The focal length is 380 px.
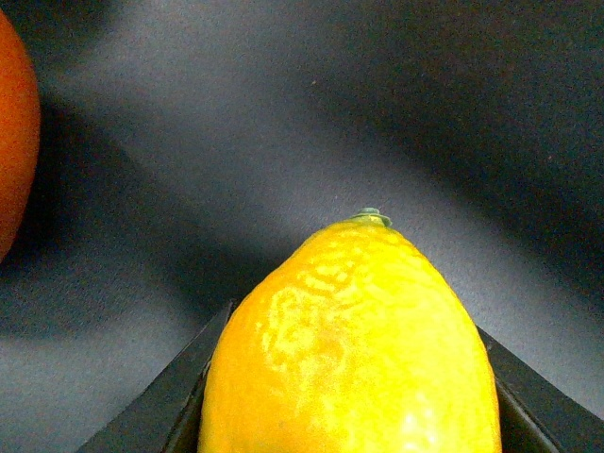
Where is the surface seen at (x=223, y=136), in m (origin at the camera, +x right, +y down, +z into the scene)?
(-0.027, -0.033, 0.129)

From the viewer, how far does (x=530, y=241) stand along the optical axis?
0.401 ft

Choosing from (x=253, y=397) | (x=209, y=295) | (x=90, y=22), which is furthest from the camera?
(x=90, y=22)

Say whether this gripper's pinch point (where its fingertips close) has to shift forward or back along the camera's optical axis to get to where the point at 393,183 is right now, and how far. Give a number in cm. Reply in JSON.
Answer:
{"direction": "forward", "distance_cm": 2.6}

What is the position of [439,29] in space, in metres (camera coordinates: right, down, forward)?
(0.051, -0.075, 0.138)

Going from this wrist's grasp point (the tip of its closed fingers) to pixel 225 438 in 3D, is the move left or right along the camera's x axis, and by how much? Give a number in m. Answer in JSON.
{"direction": "left", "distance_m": 0.020}

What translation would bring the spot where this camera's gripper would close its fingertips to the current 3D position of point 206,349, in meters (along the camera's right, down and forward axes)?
(-0.027, 0.001, -0.025)

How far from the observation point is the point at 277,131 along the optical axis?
0.424ft

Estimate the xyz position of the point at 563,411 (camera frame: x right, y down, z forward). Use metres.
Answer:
(0.044, 0.030, 0.063)

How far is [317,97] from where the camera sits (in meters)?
0.13

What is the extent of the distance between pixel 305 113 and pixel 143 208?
6.3cm

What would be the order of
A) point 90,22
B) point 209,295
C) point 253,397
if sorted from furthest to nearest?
point 90,22, point 209,295, point 253,397

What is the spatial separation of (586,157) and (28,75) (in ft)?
0.57

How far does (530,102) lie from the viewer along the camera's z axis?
13.2 centimetres

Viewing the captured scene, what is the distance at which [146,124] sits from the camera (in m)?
0.13

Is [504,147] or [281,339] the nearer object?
[281,339]

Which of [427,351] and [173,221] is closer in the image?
[427,351]

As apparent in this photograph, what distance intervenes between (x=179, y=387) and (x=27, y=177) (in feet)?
0.27

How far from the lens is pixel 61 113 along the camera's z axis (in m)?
0.13

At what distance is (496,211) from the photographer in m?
0.12

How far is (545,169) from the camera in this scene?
0.13 metres

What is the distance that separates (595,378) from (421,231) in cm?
6.7

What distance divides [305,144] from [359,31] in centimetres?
4.9

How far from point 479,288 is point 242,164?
0.287 ft

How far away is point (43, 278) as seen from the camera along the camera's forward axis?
0.388ft

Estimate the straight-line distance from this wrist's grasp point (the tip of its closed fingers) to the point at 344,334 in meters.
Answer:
0.04

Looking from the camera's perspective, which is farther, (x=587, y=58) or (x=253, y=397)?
(x=587, y=58)
